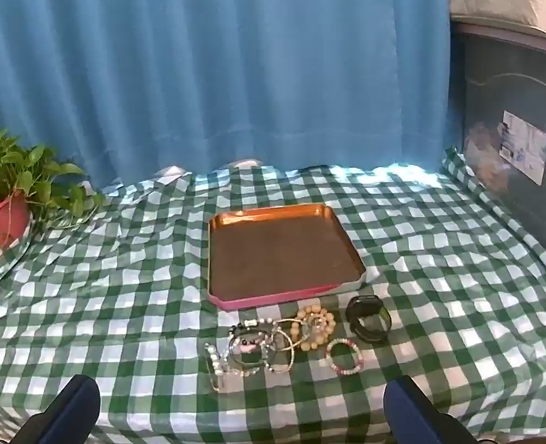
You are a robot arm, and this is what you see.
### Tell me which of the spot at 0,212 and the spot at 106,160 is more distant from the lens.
That's the spot at 106,160.

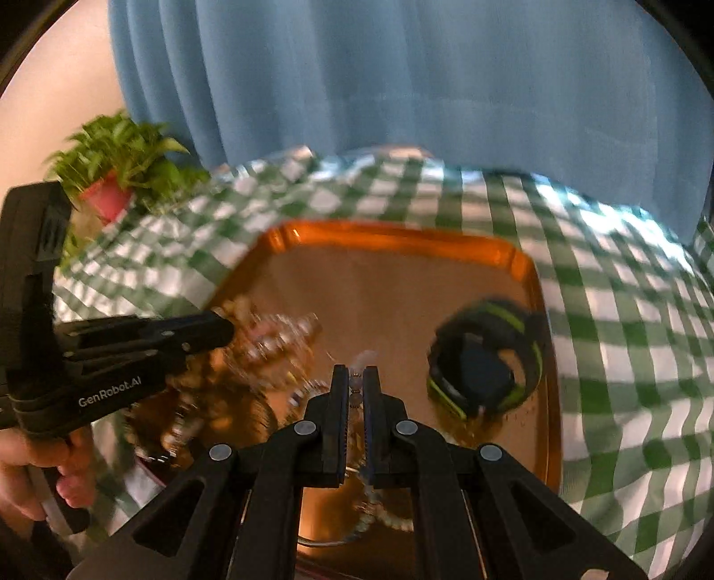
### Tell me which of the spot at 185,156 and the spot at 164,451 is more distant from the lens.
That's the spot at 185,156.

